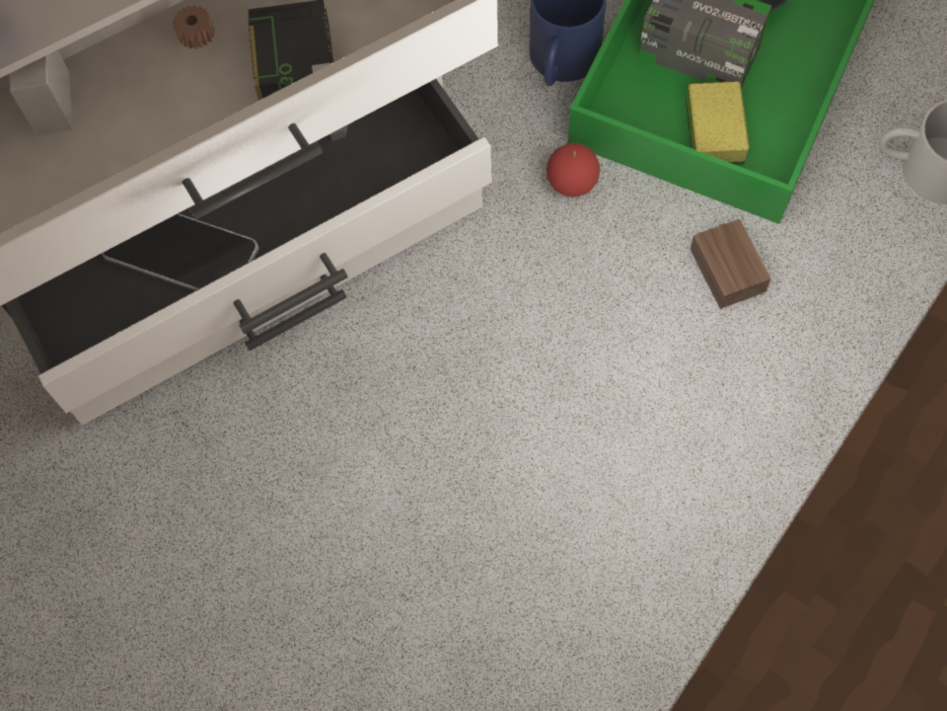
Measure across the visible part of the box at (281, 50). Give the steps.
True span ≈ 6.8 cm
Opposite edges: (252, 54), (330, 44)
Apparent span = √((330 − 252)² + (54 − 44)²) = 79 px
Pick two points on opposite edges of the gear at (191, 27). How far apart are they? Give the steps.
True span ≈ 3.3 cm
Opposite edges: (175, 33), (211, 21)
Apparent span = √((211 − 175)² + (33 − 21)²) = 38 px
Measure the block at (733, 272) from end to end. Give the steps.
True span ≈ 8.7 cm
Opposite edges: (712, 228), (747, 299)
Apparent span = √((747 − 712)² + (299 − 228)²) = 79 px
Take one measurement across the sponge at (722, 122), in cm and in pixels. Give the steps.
True span ≈ 6.5 cm
Opposite edges: (688, 127), (745, 120)
Apparent span = √((745 − 688)² + (127 − 120)²) = 57 px
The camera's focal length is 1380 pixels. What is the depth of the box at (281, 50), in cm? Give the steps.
Depth = focal length × true span / apparent span = 1380 × 6.8 / 79 = 118.8 cm
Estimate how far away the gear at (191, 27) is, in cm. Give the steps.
Depth = focal length × true span / apparent span = 1380 × 3.3 / 38 = 119.8 cm
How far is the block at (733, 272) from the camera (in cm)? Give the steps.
Depth = focal length × true span / apparent span = 1380 × 8.7 / 79 = 152.0 cm
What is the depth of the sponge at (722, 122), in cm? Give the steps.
Depth = focal length × true span / apparent span = 1380 × 6.5 / 57 = 157.4 cm
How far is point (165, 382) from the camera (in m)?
1.505
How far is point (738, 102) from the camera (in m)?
1.578
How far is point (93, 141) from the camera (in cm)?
119.7
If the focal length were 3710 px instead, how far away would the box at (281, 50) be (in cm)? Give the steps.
Depth = focal length × true span / apparent span = 3710 × 6.8 / 79 = 319.3 cm
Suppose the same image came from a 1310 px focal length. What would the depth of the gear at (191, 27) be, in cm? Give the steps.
Depth = focal length × true span / apparent span = 1310 × 3.3 / 38 = 113.8 cm
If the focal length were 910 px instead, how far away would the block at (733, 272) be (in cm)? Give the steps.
Depth = focal length × true span / apparent span = 910 × 8.7 / 79 = 100.2 cm
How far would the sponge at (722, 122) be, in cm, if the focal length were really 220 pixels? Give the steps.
Depth = focal length × true span / apparent span = 220 × 6.5 / 57 = 25.1 cm
